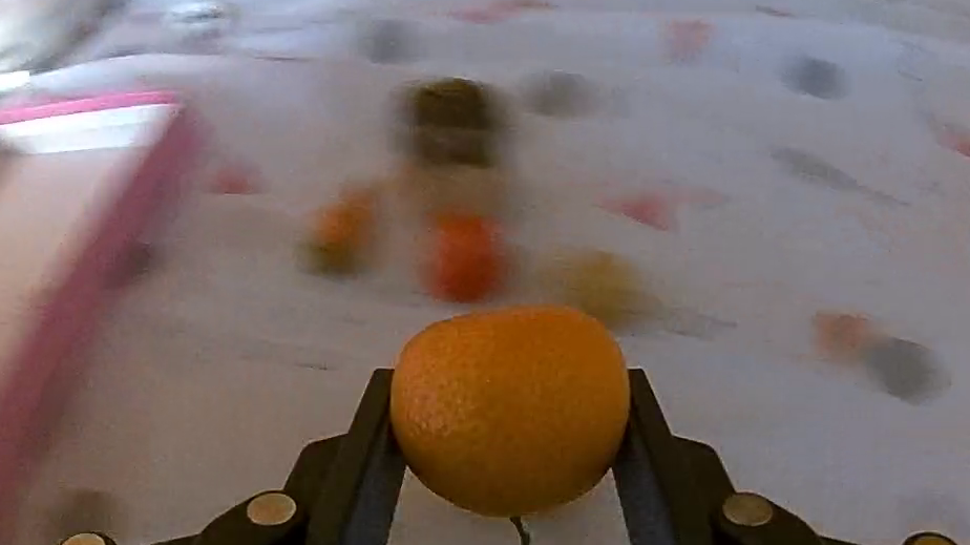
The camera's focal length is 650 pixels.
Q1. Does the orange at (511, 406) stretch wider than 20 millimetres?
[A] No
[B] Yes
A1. B

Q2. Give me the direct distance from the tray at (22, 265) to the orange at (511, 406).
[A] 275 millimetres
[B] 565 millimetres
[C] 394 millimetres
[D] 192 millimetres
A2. A

